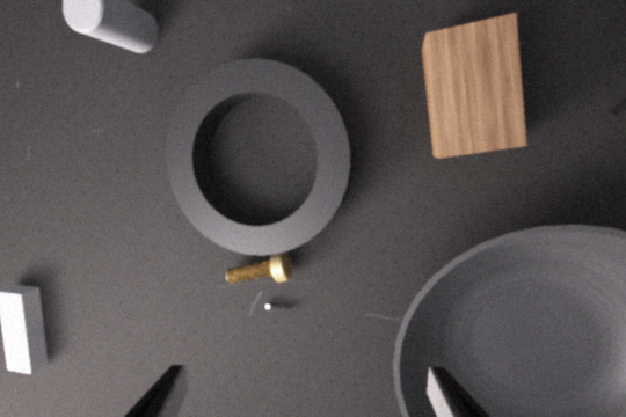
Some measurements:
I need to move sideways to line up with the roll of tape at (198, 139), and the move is 2.5 inches to the left.
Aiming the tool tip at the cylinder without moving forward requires 4.1 inches to the left and 4.7 inches up.
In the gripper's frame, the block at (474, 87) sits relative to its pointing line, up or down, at 3.3 inches up.
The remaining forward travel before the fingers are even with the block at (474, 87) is 3.8 inches.
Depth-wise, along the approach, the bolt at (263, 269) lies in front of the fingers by 5.2 inches.
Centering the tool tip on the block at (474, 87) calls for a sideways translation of 3.0 inches to the right.
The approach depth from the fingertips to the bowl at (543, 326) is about 4.1 inches.
